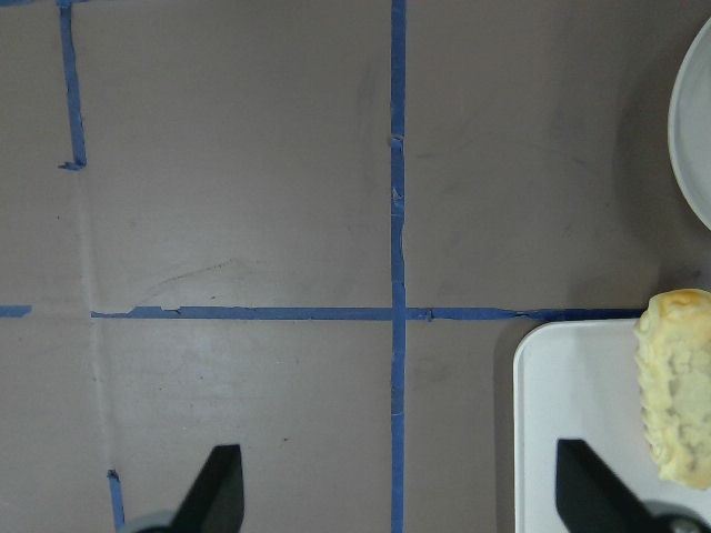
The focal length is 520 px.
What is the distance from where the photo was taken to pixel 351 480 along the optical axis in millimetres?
430

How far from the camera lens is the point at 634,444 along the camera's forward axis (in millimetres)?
404

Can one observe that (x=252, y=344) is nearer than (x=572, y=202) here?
No

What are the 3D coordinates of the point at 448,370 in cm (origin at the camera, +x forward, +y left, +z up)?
(40.5, -7.1, -8.1)

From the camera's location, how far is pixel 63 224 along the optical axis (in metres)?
0.406

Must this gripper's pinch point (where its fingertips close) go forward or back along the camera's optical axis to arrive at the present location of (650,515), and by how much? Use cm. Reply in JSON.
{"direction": "back", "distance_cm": 4.9}

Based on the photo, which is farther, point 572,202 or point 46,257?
point 46,257

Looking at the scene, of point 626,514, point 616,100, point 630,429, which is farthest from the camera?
point 630,429

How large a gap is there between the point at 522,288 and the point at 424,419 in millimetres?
130

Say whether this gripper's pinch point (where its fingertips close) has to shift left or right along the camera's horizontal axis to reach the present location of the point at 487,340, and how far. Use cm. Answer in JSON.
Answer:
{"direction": "right", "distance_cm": 8.8}

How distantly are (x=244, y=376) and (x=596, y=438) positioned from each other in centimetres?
28.2

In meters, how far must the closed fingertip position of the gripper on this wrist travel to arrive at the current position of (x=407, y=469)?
0.287

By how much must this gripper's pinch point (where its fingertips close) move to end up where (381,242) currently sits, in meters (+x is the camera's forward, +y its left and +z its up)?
(0.230, -0.006, 0.076)

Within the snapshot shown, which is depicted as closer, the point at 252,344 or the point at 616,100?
the point at 616,100

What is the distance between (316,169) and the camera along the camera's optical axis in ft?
1.257

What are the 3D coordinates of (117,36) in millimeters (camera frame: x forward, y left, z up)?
(375, 175, 168)

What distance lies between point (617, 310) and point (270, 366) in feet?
0.888

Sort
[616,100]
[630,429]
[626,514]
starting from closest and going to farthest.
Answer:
[626,514] → [616,100] → [630,429]

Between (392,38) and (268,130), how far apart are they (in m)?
0.110

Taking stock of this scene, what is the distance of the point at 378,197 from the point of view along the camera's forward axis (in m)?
0.384

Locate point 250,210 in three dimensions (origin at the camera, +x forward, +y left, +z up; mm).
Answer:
(393, 82, 43)

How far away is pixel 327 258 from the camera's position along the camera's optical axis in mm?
395

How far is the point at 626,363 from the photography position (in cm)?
39.2

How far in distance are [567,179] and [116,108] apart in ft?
1.102

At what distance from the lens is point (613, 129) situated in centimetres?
36.2

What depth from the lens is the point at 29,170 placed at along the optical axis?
0.400 meters

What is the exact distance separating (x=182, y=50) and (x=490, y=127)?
9.00 inches
